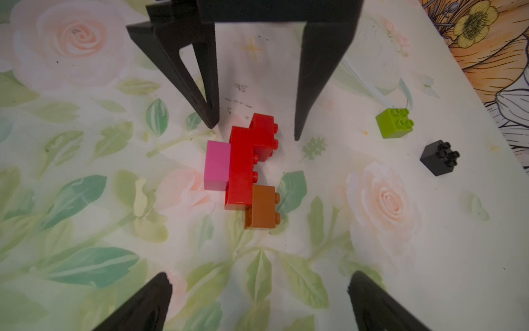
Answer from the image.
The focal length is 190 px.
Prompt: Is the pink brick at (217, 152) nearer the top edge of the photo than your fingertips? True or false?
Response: True.

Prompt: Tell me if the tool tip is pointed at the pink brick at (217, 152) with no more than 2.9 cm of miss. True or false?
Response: False.

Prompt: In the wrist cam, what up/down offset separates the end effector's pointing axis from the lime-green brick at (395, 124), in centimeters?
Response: Up 3.4 cm.

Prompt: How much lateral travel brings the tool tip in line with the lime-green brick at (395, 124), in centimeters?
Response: Right 17.1 cm.

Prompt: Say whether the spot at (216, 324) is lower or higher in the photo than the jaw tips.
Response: Lower.

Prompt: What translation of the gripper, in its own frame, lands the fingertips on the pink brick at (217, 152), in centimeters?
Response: Left 3.5 cm, then up 3.5 cm, then forward 7.6 cm.

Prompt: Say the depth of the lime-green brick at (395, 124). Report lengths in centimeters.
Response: 23.5 cm.

